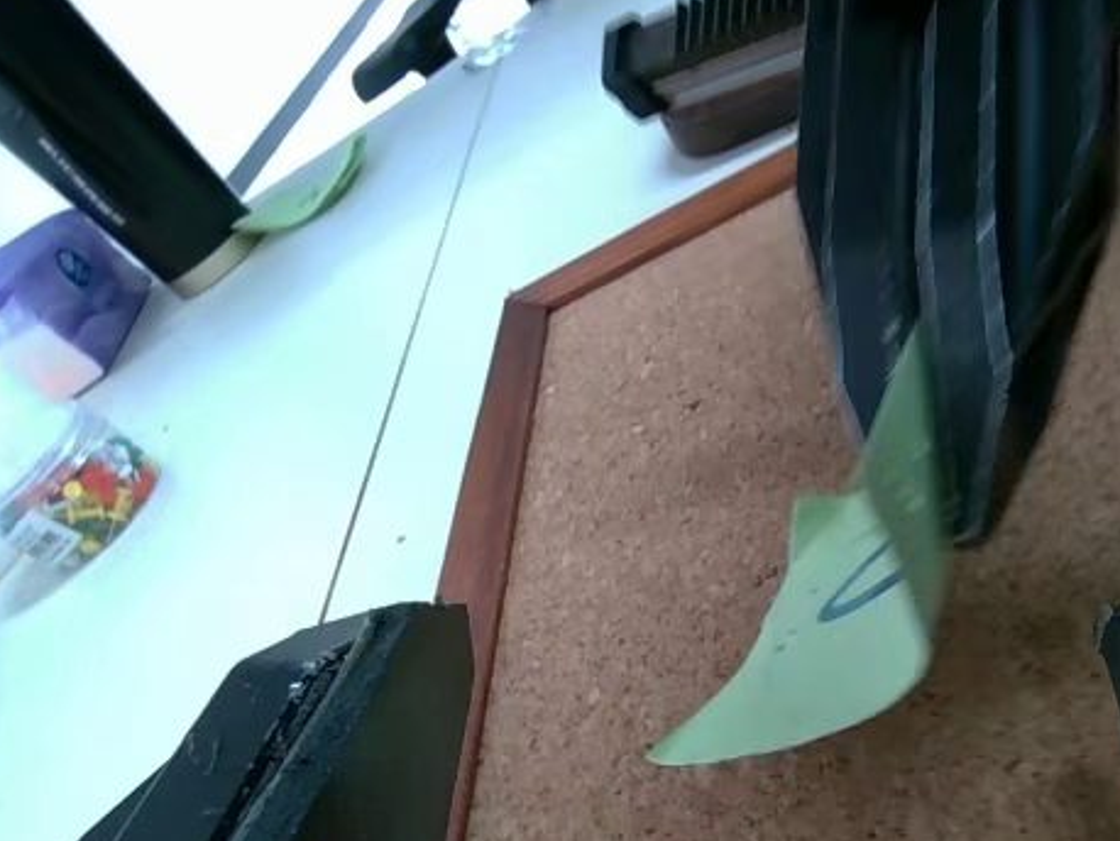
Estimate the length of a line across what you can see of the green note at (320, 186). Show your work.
True size ≈ 7.6 cm
Edges: (249, 231), (363, 159)
Size in the image = √((363 - 249)² + (231 - 159)²) = 135 px
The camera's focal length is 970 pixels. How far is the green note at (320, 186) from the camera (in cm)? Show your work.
Depth = focal length × true size / size in the image = 970 × 7.6 / 135 = 54.6 cm
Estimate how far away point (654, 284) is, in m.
0.25
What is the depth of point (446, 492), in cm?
26.2
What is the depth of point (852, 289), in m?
0.10
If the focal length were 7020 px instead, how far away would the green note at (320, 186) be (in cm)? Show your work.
Depth = focal length × true size / size in the image = 7020 × 7.6 / 135 = 395.2 cm
